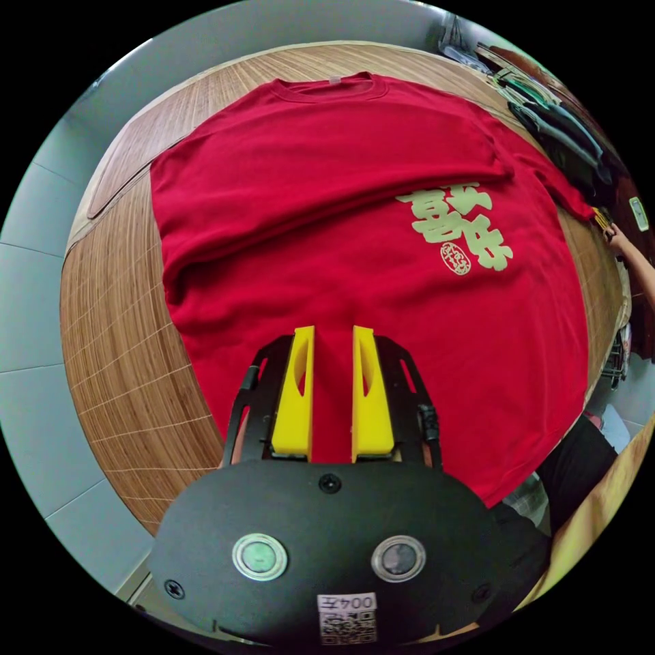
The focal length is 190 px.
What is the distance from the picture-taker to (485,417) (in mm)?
169

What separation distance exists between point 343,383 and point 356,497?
0.13 metres

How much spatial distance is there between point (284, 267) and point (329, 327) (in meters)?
0.07

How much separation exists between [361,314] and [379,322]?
0.02m

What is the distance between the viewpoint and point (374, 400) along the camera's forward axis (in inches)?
3.06

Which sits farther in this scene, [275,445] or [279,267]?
[279,267]

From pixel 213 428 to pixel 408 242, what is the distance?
288 millimetres

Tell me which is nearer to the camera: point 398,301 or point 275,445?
point 275,445

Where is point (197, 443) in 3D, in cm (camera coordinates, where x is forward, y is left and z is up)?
(18.1, 16.3, -13.6)

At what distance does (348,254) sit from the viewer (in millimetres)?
169

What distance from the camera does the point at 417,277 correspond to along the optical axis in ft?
0.55

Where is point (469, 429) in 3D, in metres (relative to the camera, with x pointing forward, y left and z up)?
(0.169, -0.160, -0.110)

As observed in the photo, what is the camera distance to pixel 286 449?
6.1 cm

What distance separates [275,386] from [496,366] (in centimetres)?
23.1

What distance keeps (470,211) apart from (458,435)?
0.852 ft

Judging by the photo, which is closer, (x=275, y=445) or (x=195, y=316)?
(x=275, y=445)

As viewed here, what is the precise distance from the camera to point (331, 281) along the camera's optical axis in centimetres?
17.0

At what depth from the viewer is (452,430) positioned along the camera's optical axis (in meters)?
0.17

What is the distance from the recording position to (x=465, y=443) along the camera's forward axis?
0.556 feet

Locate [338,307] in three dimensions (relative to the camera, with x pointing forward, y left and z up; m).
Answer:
(0.171, -0.008, 0.024)

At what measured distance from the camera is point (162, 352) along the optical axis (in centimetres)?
18.1
